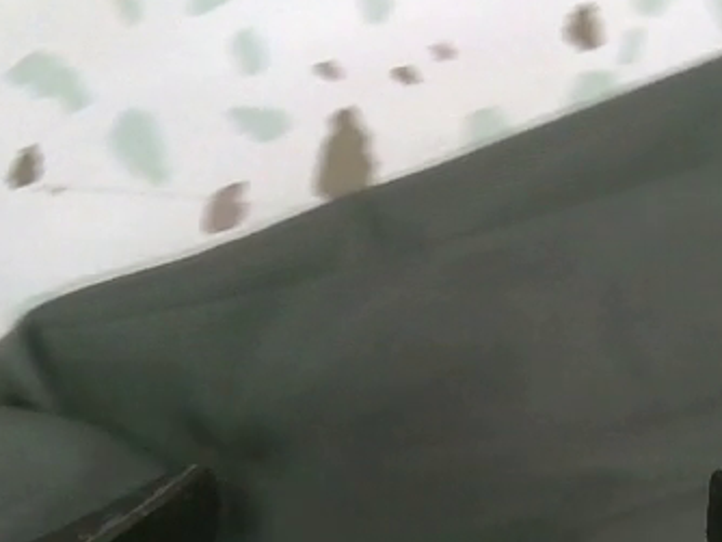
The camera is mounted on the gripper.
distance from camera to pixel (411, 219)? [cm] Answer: Pixel (411, 219) sits about 22.0 cm away.
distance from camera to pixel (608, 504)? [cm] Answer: Pixel (608, 504) sits about 20.9 cm away.
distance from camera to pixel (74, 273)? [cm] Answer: Pixel (74, 273) sits about 22.0 cm away.
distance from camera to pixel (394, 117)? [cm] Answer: Pixel (394, 117) sits about 22.4 cm away.
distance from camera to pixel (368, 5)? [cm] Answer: Pixel (368, 5) sits about 22.7 cm away.
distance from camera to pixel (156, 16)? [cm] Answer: Pixel (156, 16) sits about 22.7 cm away.
